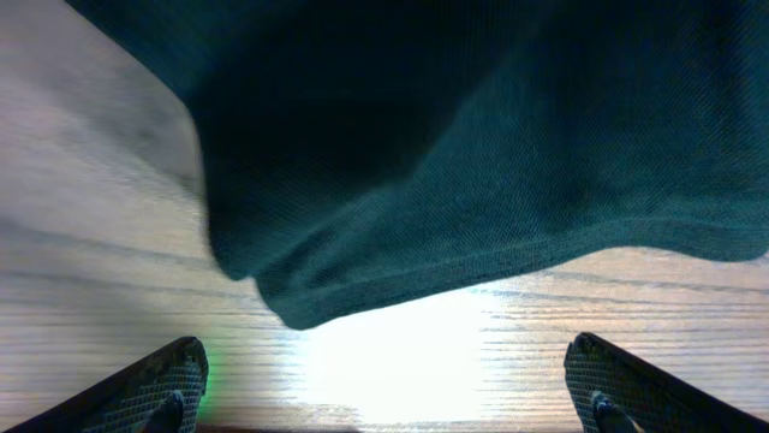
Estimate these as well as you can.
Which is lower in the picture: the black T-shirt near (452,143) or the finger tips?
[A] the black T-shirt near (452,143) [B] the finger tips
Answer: B
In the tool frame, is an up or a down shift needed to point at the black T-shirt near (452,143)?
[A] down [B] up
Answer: B
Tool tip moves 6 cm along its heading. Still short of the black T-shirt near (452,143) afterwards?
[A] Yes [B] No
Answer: B
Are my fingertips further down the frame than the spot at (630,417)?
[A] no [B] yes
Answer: A
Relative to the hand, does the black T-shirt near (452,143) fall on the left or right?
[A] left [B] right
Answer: B
